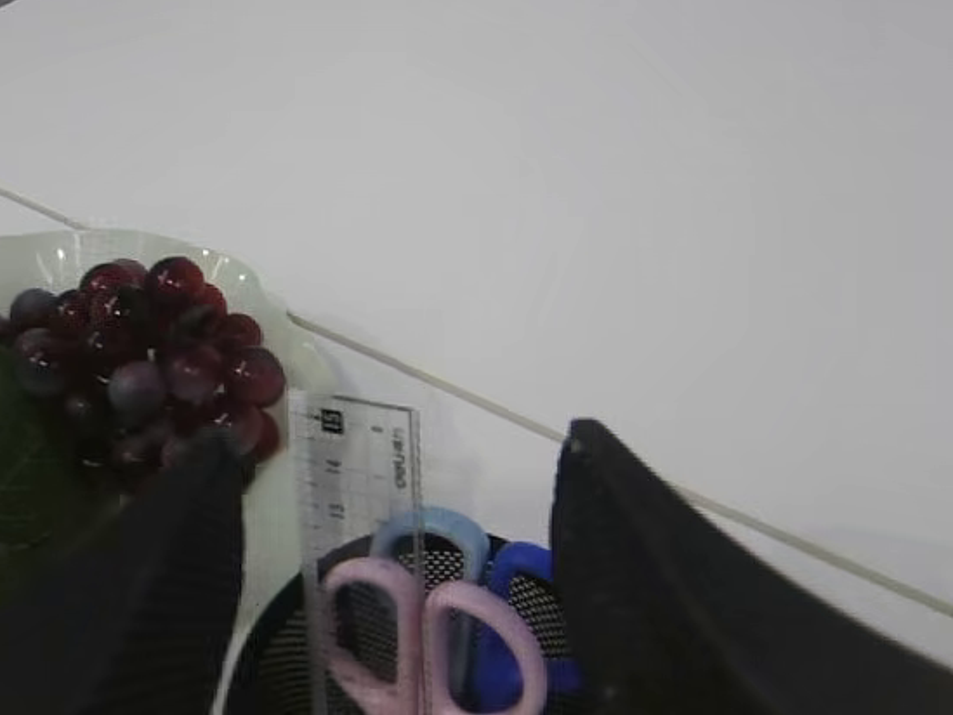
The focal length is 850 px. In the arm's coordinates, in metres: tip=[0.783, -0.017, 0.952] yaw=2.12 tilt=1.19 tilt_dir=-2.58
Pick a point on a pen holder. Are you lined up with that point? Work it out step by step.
Pen holder: at (285, 655)
Where the gripper would land if lowered vertically: (398, 647)
Gap right in the image ≈ -0.024 m
Gap up in the image ≈ 0.002 m
Image right, in the arm's axes = (cos(yaw), sin(yaw)) = (cos(2.12), sin(2.12)) = (-0.522, 0.853)
Image up, in the arm's axes = (-sin(yaw), cos(yaw)) = (-0.853, -0.522)
Move = gap right × image right + gap up × image up = -0.024 × (-0.522, 0.853) + 0.002 × (-0.853, -0.522) = (0.011, -0.022) m
Target = tip + move = (0.783, -0.017) + (0.011, -0.022) = (0.794, -0.039) m
Distance to move = √(0.011² + (-0.022)²) = 0.025 m
Lined up (within 0.02 m)? 0.025 ≥ 0.02, so no
